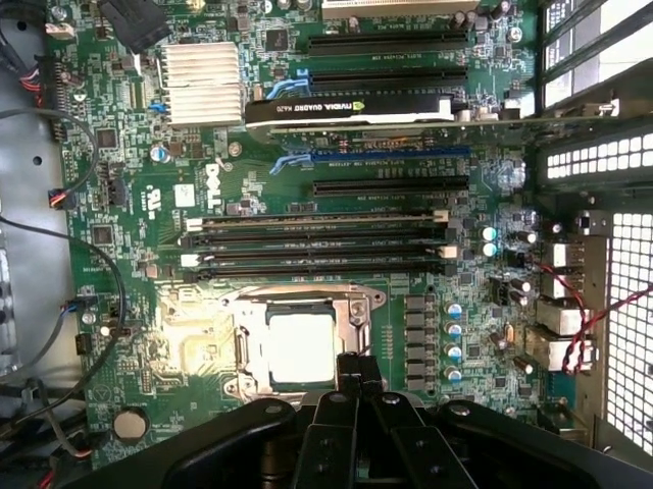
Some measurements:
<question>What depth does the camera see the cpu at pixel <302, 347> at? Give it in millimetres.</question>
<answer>244 mm.</answer>
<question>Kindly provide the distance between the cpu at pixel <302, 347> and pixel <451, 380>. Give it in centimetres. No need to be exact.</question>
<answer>9 cm.</answer>
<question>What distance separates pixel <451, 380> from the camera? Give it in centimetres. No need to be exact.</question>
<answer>24 cm.</answer>
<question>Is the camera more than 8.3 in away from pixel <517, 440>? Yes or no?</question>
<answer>No.</answer>
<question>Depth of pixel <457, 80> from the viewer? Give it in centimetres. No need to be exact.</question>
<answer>22 cm.</answer>
